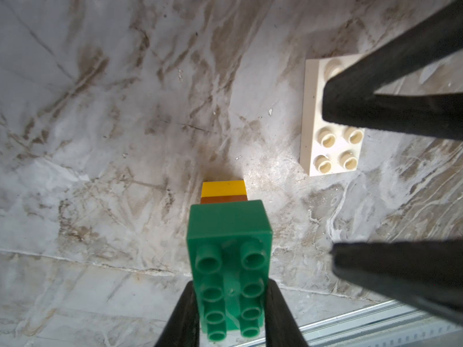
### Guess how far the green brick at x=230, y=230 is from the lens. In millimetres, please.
71 mm

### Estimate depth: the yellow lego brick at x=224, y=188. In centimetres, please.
13.8 cm

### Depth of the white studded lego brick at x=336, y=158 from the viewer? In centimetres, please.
12.4 cm

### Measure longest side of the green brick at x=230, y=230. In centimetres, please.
6.0 cm

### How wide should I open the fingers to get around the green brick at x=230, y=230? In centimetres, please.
2.9 cm

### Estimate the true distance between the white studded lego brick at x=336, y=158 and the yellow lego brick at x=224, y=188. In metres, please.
0.076 m

